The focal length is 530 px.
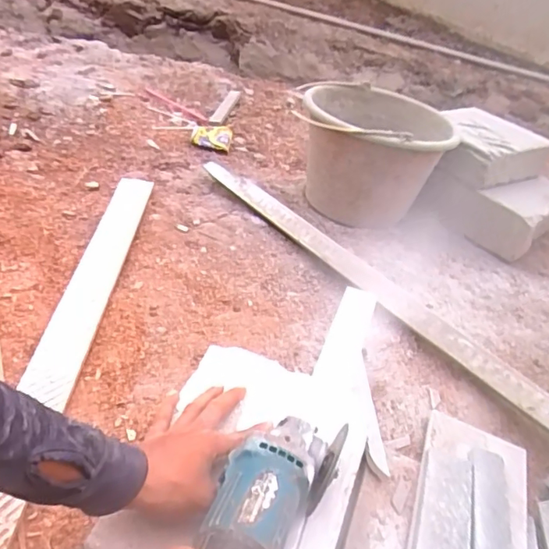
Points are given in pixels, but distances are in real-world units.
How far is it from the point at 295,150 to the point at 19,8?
74.01 inches

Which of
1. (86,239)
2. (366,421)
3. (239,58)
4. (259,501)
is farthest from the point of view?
(239,58)

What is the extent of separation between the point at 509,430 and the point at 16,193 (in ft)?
3.008

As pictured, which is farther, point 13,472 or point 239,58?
point 239,58

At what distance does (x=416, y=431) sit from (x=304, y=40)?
196.6 centimetres

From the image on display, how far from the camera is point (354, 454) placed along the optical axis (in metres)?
0.529

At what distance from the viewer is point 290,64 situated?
88.03 inches

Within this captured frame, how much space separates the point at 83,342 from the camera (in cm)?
69.4

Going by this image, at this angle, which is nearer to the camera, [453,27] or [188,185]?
[188,185]

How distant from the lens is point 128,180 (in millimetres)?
1037

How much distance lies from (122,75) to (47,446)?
4.594ft

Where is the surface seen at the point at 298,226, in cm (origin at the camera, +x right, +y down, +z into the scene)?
(4.0, -8.1, 90.8)

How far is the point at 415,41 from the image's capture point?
2.266 m

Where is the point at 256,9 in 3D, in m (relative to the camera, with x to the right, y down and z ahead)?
(-0.072, -1.083, 2.187)

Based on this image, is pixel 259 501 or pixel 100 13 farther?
pixel 100 13

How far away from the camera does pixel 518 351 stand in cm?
81.0

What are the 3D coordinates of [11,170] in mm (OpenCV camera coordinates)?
(-525, -208, 1066)

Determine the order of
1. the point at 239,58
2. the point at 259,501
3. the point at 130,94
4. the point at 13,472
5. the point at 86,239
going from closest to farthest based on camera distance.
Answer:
the point at 13,472
the point at 259,501
the point at 86,239
the point at 130,94
the point at 239,58

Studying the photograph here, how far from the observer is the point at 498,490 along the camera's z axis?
22.40 inches

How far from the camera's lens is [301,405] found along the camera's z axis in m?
0.556

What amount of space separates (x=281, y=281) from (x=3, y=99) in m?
0.916

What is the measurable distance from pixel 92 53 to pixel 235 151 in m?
0.692

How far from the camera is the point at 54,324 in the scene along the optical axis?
70.3 centimetres
